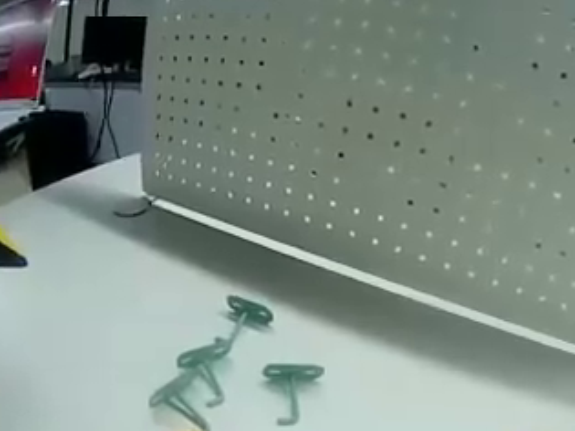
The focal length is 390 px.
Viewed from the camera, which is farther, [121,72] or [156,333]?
[121,72]

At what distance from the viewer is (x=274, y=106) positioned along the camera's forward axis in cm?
39.0

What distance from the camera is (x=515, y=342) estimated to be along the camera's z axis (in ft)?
1.050

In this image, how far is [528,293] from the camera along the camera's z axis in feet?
1.032

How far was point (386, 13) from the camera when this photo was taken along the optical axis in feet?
0.996

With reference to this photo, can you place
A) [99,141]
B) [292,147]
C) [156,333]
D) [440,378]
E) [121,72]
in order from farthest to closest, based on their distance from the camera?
[121,72]
[99,141]
[292,147]
[156,333]
[440,378]

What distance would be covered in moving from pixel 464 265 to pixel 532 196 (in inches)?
3.77

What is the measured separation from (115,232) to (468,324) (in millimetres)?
422

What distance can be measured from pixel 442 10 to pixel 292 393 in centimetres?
33.2

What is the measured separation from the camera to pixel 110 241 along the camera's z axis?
0.434 m

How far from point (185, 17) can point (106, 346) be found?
1.193ft

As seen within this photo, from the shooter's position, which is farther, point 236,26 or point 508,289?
point 236,26

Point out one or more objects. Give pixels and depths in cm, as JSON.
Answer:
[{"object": "hooks", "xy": [203, 357], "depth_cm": 27.0}, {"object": "plate", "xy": [453, 123], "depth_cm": 30.7}]

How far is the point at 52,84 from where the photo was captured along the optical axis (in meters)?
2.436

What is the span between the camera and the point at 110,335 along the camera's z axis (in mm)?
296

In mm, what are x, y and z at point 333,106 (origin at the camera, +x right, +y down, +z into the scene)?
(41, -105, 359)

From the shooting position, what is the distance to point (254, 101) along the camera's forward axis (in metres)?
0.400

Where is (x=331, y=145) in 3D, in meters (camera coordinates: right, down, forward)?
(0.042, -0.069, 0.373)
